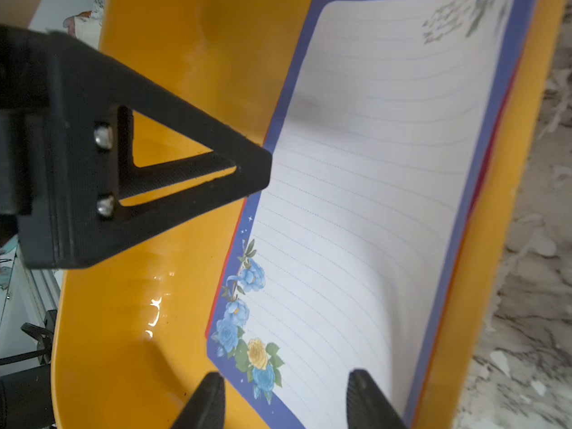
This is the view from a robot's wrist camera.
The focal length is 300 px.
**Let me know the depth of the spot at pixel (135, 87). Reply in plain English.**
91 millimeters, roughly.

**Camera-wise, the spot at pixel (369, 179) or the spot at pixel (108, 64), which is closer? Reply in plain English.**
The spot at pixel (108, 64) is closer.

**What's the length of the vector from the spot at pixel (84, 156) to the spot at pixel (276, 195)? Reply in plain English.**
Somewhere around 115 millimeters.

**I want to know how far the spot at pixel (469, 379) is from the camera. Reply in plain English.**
It's about 136 millimeters away.

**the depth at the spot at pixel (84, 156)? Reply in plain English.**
89 millimeters, roughly.

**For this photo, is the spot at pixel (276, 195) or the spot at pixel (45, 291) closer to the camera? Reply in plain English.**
the spot at pixel (276, 195)

